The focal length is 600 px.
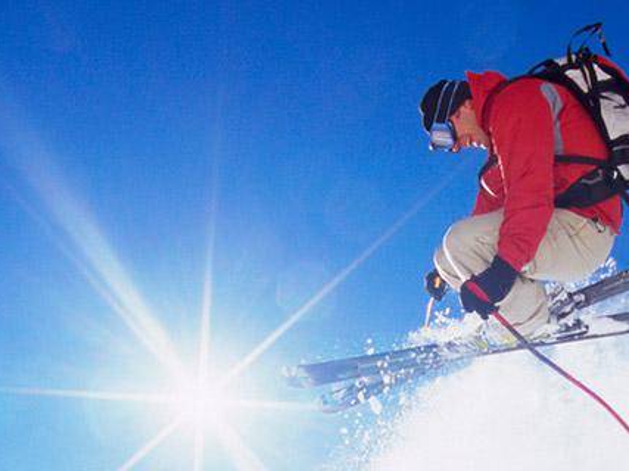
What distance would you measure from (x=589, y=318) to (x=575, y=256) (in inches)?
78.9

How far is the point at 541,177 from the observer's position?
10.5 feet

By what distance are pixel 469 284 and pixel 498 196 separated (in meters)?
1.10

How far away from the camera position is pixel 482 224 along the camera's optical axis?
405cm

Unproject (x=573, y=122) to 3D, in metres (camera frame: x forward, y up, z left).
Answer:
(3.53, 0.70, -1.61)

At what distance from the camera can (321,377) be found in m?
6.58

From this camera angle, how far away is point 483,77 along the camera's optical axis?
12.7 ft

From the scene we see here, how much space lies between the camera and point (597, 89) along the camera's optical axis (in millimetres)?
3556

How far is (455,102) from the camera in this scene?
404 centimetres

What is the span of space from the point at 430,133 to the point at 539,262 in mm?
1174

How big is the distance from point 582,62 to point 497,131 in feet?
2.71

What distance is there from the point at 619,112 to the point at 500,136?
835 millimetres

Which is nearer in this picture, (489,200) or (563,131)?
(563,131)

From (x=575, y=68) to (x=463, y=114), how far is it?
2.59 ft

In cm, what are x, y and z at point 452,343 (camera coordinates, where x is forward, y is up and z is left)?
(580, -107, -137)

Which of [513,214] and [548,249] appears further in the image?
[548,249]

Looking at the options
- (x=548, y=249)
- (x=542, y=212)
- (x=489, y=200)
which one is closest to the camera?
(x=542, y=212)

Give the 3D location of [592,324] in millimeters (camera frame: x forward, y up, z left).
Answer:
(5529, -875, -2719)

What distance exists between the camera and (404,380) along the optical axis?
21.1ft

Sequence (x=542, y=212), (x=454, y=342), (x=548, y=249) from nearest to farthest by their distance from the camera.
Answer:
(x=542, y=212), (x=548, y=249), (x=454, y=342)

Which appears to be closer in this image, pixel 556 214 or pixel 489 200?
pixel 556 214

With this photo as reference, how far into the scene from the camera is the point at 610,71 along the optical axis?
11.8 ft

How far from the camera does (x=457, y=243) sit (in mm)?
4103
